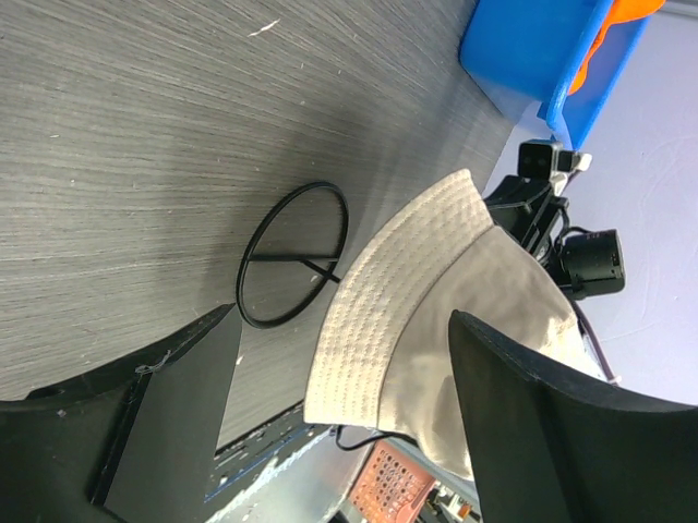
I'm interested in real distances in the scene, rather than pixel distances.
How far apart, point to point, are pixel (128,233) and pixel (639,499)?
24.2 centimeters.

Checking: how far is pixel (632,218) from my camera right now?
76.0 centimeters.

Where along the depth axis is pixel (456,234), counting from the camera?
28.2 centimeters.

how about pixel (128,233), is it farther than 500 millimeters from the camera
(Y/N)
N.

